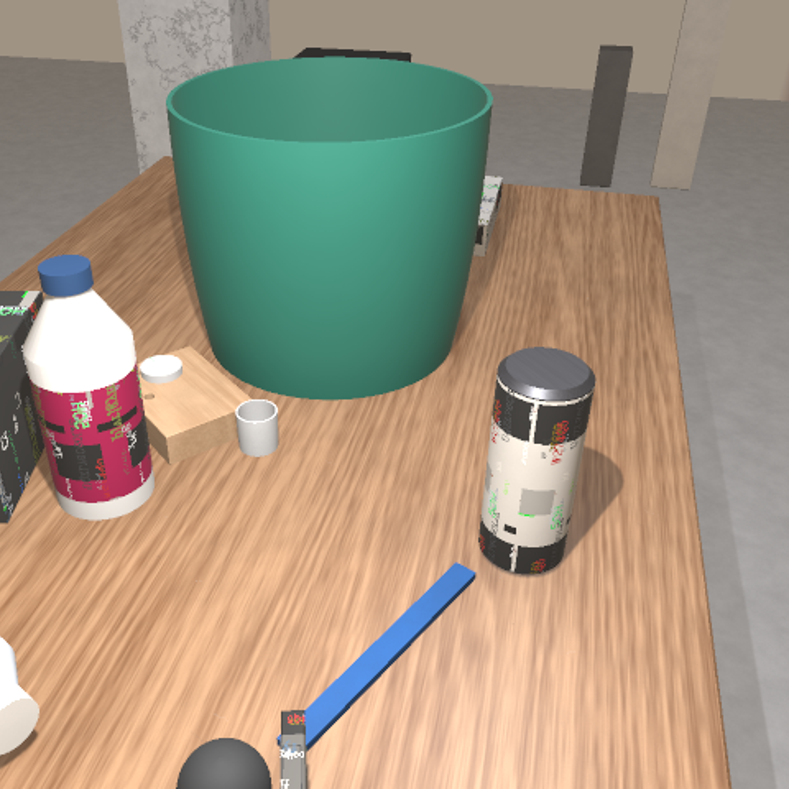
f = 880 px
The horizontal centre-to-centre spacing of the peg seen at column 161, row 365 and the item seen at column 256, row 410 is 10.0 centimetres.
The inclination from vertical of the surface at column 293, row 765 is 90 degrees.
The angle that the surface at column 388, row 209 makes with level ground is 89 degrees.
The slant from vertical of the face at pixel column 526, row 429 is 0 degrees.
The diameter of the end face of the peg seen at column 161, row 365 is 3.2 centimetres.
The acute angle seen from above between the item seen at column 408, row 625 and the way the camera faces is 36 degrees.
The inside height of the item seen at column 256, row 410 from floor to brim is 2.7 centimetres.
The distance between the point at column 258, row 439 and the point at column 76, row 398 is 14.6 centimetres.
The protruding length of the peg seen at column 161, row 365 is 0.7 centimetres.
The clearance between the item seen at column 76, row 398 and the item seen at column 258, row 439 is 6.5 centimetres.
